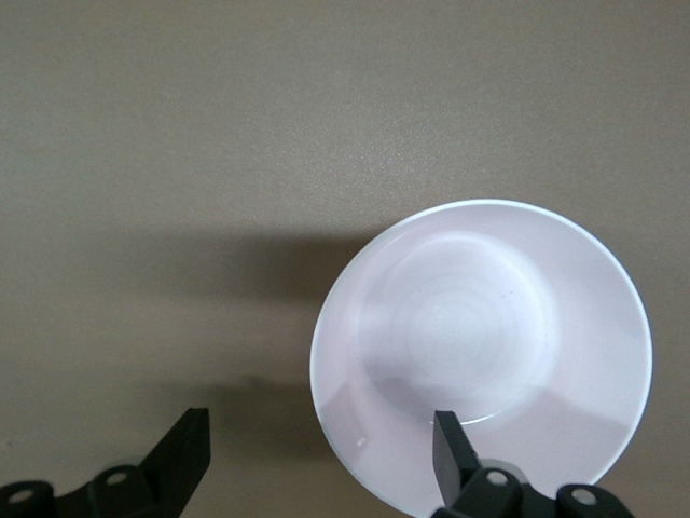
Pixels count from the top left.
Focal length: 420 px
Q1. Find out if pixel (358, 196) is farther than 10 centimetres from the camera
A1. yes

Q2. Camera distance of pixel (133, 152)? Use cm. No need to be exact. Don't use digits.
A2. seventeen centimetres

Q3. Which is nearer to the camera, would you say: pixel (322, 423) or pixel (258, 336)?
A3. pixel (322, 423)

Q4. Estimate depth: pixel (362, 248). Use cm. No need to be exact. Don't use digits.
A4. seventeen centimetres

